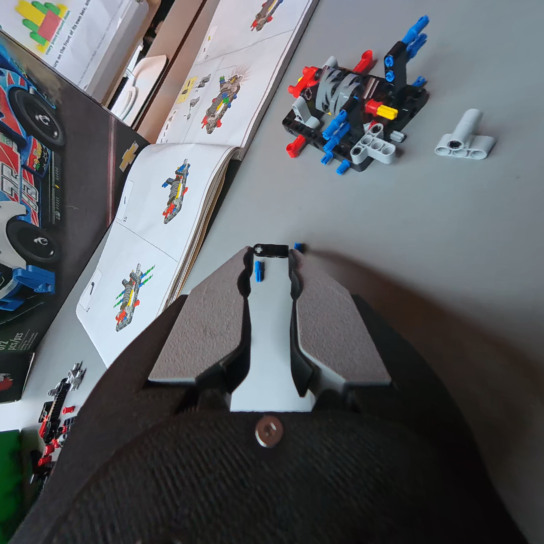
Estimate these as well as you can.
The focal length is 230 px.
Would pixel (x=99, y=493) be farther from the viewpoint than pixel (x=483, y=274)? Answer: No
Out of pixel (x=543, y=331) and pixel (x=245, y=84), which one is the farther away? Reply in plain English. Answer: In terms of distance to the camera, between pixel (x=543, y=331) and pixel (x=245, y=84) the larger belongs to pixel (x=245, y=84).
I'd like the distance from the camera to pixel (x=465, y=13). Answer in millimeters. Reply in plain English. Answer: The camera sees pixel (x=465, y=13) at a depth of 143 millimeters.
Estimate depth: pixel (x=55, y=399). Answer in millimeters. Reply in plain English. Answer: The range from the camera to pixel (x=55, y=399) is 272 millimeters.
What is the depth value of pixel (x=75, y=290)? Answer in millimeters. Reply in plain English. Answer: Looking through the camera, pixel (x=75, y=290) is about 351 millimeters away.
How far is pixel (x=465, y=13) away from pixel (x=99, y=493)? Answer in millimeters. Reply in plain English. Answer: The straight-line distance between pixel (x=465, y=13) and pixel (x=99, y=493) is 273 millimeters.
